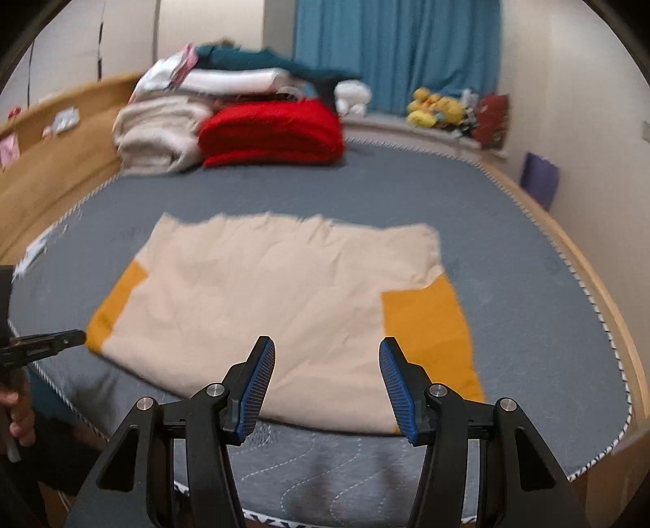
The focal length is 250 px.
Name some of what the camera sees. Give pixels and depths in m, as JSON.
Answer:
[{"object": "red blanket", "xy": [271, 132], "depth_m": 0.783}, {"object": "grey mattress", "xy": [528, 252], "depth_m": 0.565}, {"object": "garment", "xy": [280, 308], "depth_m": 0.369}]

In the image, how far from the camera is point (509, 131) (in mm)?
978

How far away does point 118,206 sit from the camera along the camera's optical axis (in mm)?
680

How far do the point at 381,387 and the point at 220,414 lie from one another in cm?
26.6

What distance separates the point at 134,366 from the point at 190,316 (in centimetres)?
12.7

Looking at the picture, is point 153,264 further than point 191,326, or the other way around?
point 153,264

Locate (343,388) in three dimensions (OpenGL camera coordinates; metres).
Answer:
(0.022, -0.139, -0.285)

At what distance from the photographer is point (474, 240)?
583mm

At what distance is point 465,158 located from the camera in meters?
1.178

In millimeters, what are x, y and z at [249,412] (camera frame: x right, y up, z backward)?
(-26, -48, -75)

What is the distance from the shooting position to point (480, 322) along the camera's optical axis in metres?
0.388

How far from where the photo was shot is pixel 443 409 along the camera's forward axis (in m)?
0.066

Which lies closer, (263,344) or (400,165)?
(263,344)

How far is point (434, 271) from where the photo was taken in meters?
0.440

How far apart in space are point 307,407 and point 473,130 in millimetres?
1627

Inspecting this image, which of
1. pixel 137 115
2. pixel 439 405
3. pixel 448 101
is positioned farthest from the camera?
pixel 448 101

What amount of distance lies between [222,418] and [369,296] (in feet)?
1.132

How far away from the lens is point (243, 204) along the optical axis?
669 millimetres
